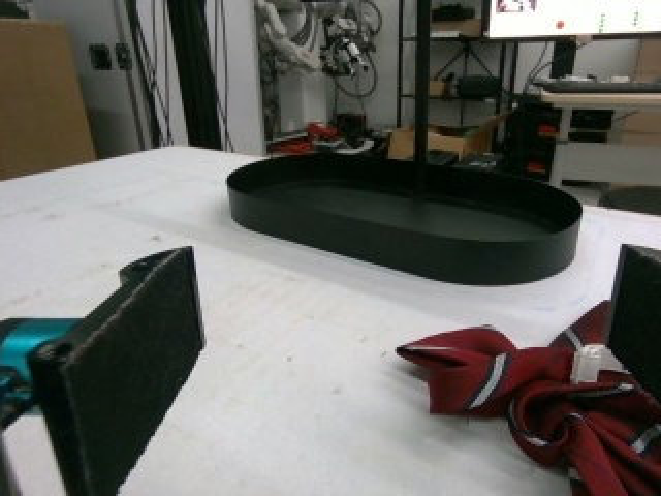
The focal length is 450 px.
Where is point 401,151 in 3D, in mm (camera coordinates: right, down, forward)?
(442, -591, 2744)

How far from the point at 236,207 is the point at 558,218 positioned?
255mm

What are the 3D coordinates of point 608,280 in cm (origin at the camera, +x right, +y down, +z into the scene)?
(17.2, 2.0, 26.7)

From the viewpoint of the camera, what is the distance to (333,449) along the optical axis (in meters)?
0.16

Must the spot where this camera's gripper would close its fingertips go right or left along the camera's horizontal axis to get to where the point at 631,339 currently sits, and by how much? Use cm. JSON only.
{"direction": "right", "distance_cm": 4.5}

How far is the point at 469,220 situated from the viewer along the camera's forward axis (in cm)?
36.4

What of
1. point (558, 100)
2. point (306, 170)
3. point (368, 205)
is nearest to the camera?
point (368, 205)

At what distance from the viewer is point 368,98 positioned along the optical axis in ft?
11.35

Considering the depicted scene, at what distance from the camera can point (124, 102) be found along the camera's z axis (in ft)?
6.92

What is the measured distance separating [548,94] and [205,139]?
1057 mm

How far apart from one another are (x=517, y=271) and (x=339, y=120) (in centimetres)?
321.9

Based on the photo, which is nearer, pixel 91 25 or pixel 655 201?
pixel 655 201

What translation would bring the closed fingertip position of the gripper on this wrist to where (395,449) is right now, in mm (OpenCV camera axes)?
(9, 67, 50)

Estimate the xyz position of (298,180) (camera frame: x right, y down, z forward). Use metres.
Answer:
(-0.032, -0.070, 0.469)

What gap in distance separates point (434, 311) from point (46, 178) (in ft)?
1.62

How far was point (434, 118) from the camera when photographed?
10.483 ft

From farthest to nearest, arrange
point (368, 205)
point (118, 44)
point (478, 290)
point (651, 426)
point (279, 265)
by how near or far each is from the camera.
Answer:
1. point (118, 44)
2. point (368, 205)
3. point (279, 265)
4. point (478, 290)
5. point (651, 426)

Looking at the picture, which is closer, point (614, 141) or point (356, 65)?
point (614, 141)

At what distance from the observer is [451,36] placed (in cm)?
285.2

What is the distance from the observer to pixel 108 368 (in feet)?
0.21

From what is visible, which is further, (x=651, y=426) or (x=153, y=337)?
(x=651, y=426)

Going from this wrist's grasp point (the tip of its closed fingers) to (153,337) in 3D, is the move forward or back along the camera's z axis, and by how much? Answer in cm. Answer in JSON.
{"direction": "back", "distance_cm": 3.6}

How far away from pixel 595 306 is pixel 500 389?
0.11 m

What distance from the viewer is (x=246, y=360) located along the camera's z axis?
0.21m

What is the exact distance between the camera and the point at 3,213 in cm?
42.5

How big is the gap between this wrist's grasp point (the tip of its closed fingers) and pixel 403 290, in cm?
15.7

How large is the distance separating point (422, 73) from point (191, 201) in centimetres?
24.3
